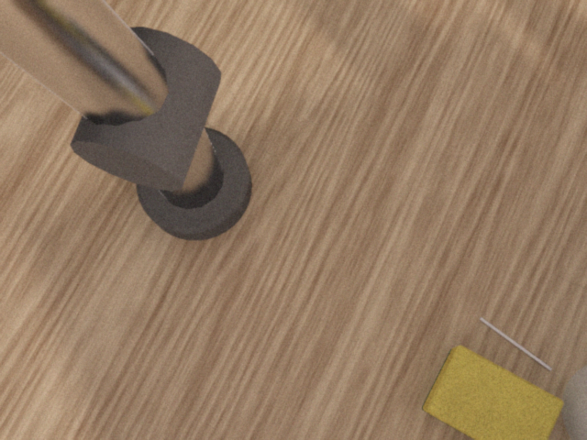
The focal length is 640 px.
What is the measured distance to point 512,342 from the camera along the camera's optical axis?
546 mm

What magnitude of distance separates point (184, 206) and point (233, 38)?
19.9cm

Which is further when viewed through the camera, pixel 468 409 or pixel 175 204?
pixel 175 204

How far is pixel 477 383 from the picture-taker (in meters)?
0.508

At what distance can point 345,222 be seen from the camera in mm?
587

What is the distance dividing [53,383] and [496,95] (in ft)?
1.606

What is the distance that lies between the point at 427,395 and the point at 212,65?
1.060ft

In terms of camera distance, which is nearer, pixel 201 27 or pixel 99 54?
pixel 99 54

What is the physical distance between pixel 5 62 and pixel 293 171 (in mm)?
323

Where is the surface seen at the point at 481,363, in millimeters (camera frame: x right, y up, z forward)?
(152, -116, 512)

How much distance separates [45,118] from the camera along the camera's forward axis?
0.635m

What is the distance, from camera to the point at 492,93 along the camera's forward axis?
613 millimetres

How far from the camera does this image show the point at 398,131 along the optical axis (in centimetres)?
60.8

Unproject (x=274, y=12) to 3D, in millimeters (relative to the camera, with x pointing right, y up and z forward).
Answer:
(-19, 213, 651)

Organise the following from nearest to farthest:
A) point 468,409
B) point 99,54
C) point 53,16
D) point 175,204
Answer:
1. point 53,16
2. point 99,54
3. point 468,409
4. point 175,204

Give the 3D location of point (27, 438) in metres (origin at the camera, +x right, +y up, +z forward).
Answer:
(-0.231, -0.190, 0.553)

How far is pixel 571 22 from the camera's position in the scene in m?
0.628

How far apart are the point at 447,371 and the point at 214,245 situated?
234 mm

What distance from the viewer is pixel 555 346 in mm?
546

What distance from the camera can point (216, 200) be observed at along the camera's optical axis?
56.4cm

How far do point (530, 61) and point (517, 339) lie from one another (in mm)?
270

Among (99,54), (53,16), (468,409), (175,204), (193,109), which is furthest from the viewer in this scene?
(175,204)

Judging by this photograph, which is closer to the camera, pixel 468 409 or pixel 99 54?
pixel 99 54
